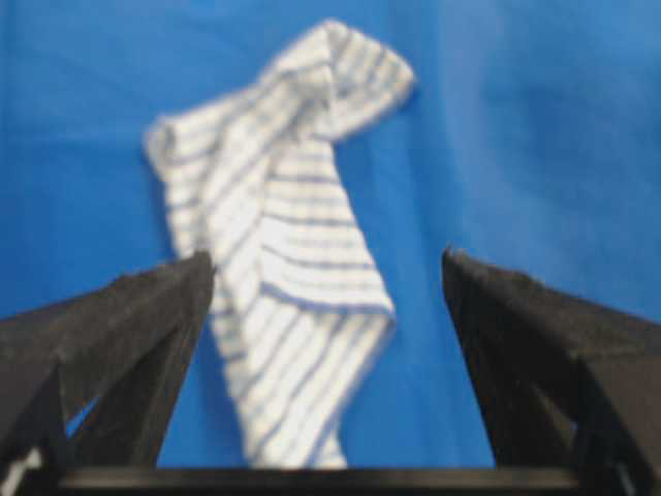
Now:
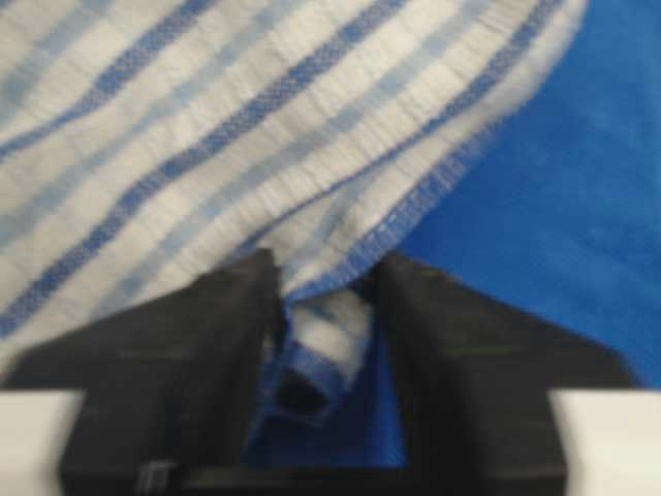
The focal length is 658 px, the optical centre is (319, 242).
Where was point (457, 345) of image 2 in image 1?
on the gripper
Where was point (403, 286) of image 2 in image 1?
on the gripper
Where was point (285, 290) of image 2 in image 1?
moved
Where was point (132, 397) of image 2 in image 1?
on the gripper
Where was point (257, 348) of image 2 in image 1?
on the gripper
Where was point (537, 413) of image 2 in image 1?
on the gripper
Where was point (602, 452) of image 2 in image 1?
on the gripper
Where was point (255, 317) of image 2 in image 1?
on the gripper
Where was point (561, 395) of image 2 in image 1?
on the gripper
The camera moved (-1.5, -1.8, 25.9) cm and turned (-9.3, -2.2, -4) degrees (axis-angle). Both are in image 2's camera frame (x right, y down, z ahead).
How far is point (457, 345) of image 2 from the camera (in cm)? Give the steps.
In image 1: it moves with the camera, so can't triangulate
Depth by eye ≈ 9.5 cm
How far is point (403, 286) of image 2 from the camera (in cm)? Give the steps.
In image 1: it moves with the camera, so can't triangulate
Depth by eye ≈ 12.8 cm
